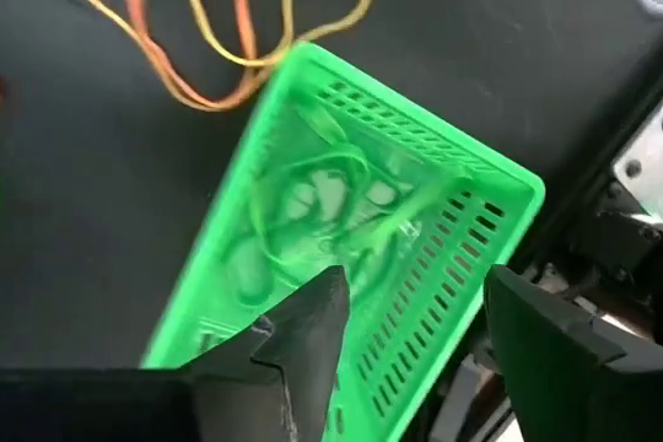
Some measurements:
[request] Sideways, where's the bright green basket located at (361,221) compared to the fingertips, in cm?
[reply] Close to 2.2 cm to the left.
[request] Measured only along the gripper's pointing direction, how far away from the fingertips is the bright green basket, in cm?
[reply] 9.2 cm from the fingertips.
